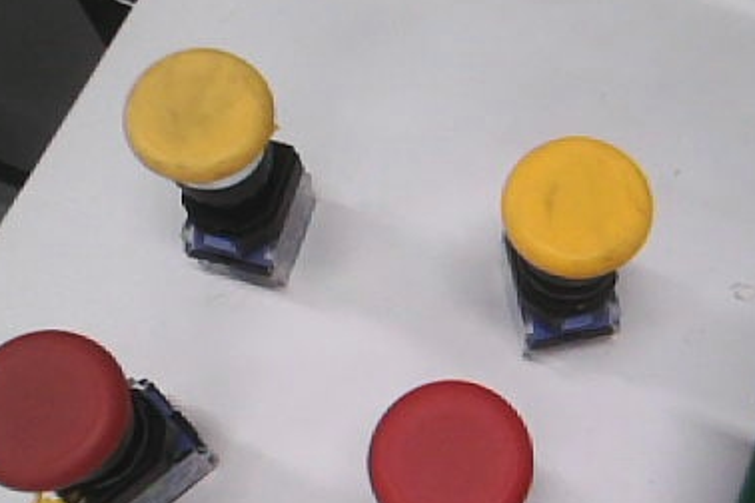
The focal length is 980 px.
> If the red-capped button at column 48, row 420 is nudged a bit to the right in the camera view, does the horizontal gap between it and the yellow-capped button at column 198, row 108 shrink?
yes
> If the yellow-capped button at column 198, row 108 should be pushed away from the red-capped button at column 48, row 420, do the fingers go on its left or right side in the camera image?
left
